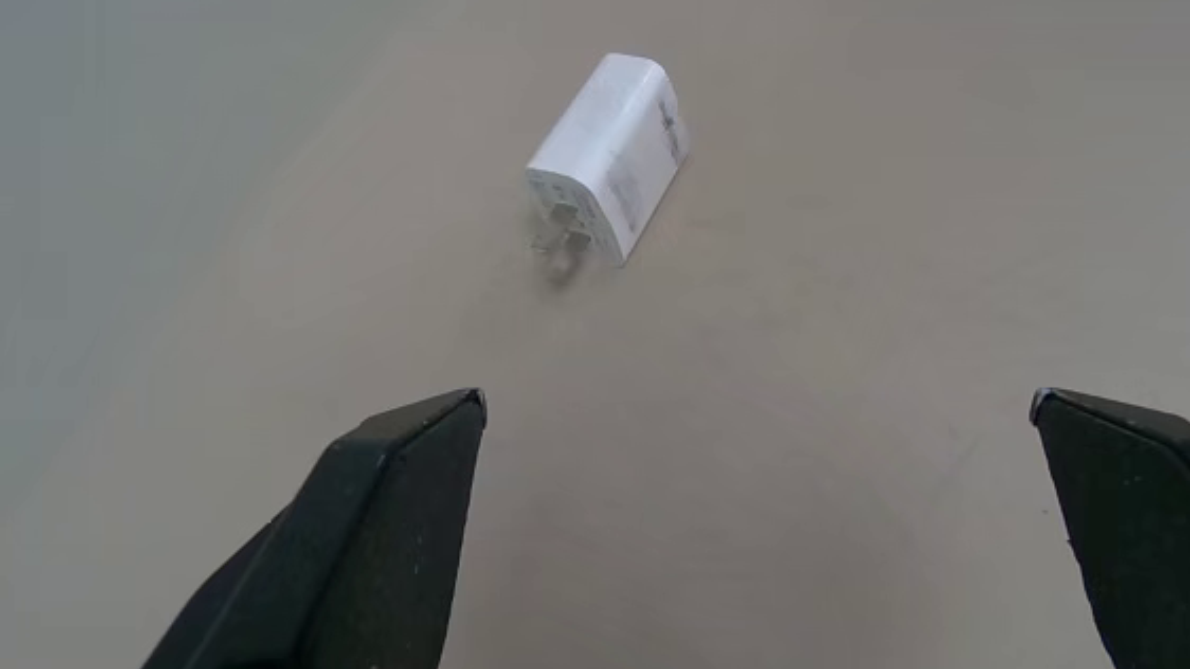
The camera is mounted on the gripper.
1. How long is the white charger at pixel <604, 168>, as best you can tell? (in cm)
Approx. 6.2 centimetres
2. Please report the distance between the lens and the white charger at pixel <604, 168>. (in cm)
Approx. 21.6 centimetres
